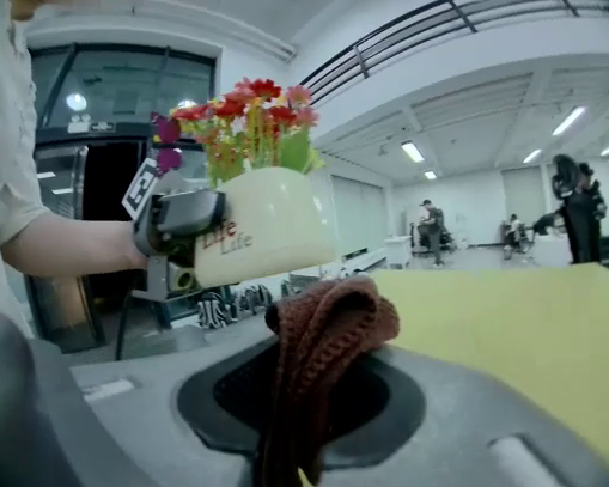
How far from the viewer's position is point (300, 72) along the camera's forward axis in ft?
8.735

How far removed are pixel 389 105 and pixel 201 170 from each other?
8.831ft

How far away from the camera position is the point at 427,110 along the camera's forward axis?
2037mm

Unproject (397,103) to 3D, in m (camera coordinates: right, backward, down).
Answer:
(1.137, -1.724, -1.704)

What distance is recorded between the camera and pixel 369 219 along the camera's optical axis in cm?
521.5

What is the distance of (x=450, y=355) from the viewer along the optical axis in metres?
0.236

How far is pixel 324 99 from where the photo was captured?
7.852 ft

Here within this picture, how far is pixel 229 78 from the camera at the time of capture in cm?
223.2

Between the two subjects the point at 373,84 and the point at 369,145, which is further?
the point at 369,145

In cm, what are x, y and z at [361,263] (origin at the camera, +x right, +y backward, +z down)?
(142.2, -435.4, 50.7)

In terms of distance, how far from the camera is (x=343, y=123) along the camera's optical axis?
213.1cm

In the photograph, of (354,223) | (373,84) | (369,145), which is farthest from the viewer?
(354,223)

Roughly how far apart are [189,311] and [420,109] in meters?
4.466

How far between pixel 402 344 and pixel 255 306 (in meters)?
1.990

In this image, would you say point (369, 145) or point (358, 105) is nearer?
point (358, 105)

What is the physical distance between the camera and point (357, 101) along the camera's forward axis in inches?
74.85

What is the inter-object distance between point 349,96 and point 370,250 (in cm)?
415.2

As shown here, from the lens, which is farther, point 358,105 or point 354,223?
point 354,223

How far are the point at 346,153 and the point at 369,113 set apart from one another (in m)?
1.804

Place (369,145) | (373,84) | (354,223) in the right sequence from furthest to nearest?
(354,223) → (369,145) → (373,84)

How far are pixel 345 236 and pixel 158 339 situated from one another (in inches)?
158.65

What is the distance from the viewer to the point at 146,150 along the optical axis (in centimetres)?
173.1

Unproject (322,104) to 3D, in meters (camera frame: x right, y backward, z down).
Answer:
(0.284, -2.445, -2.206)
